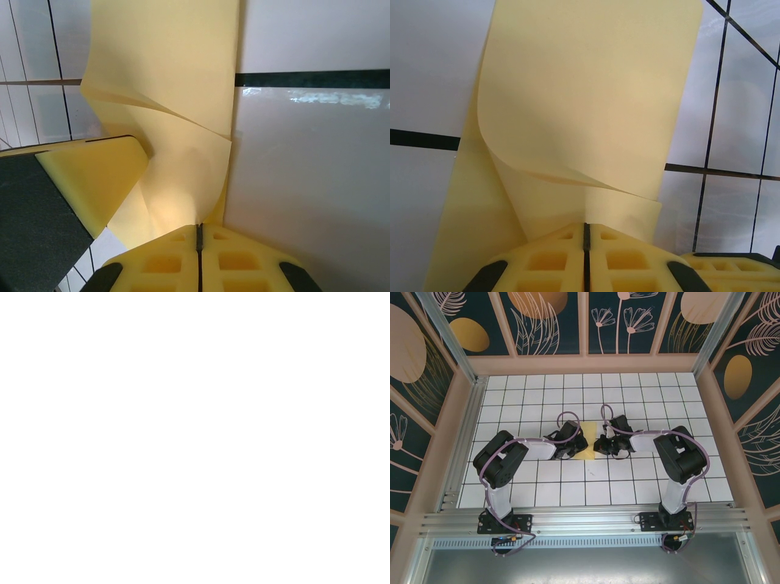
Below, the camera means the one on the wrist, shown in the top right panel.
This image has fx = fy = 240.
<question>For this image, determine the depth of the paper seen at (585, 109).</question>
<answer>10 centimeters.</answer>
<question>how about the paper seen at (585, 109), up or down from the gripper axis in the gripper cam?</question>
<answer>Up.</answer>
